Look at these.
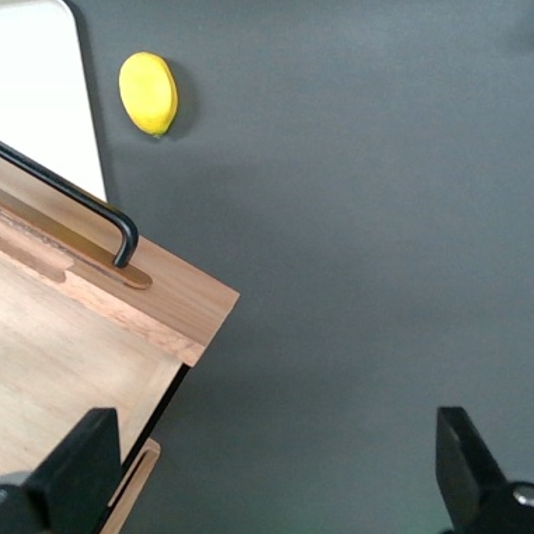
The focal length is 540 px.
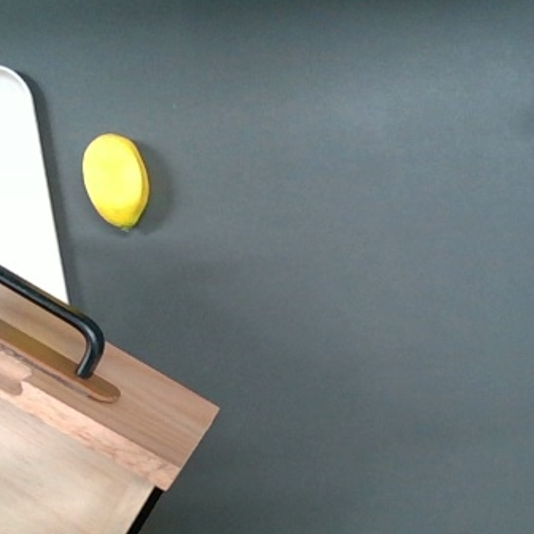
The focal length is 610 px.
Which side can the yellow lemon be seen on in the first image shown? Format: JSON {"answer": "left"}
